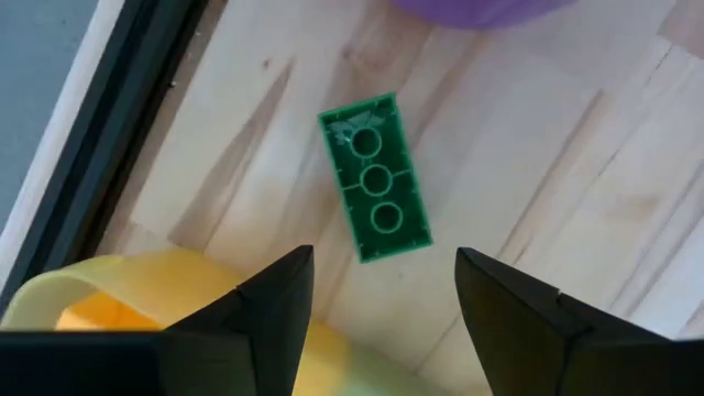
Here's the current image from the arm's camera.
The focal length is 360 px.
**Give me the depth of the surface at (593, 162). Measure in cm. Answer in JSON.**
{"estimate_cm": 16.5}

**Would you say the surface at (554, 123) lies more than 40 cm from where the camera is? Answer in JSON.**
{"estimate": false}

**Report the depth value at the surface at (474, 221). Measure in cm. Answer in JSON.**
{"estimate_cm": 17.0}

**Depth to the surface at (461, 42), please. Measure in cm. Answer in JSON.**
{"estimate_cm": 15.9}

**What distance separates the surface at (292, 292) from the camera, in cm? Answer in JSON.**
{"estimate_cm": 8.0}

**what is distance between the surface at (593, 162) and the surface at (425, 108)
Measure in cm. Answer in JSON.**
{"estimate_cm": 8.2}

